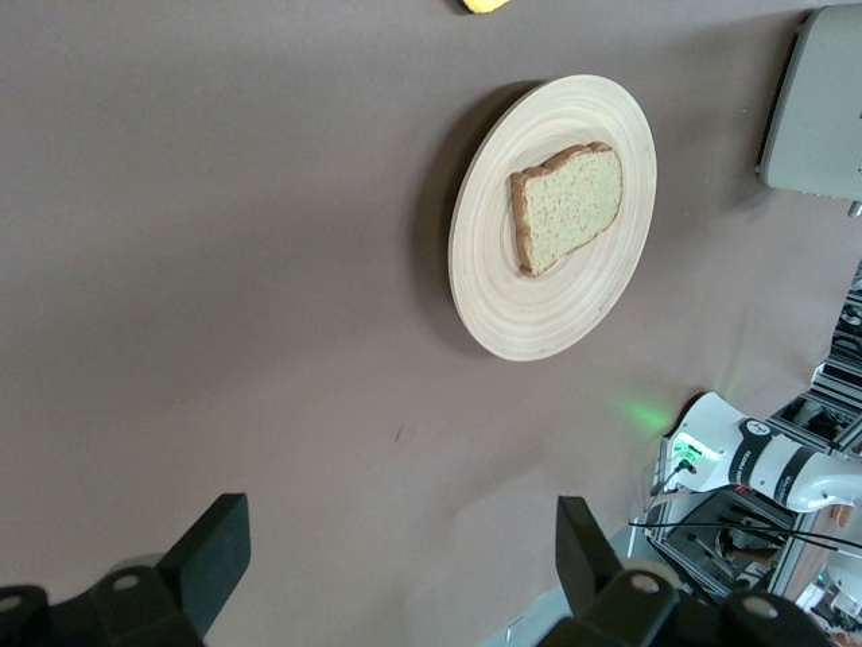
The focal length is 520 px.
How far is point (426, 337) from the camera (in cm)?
55.1
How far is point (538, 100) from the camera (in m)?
0.472
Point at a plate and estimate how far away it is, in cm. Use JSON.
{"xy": [525, 317], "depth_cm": 59.1}
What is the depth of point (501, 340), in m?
0.569
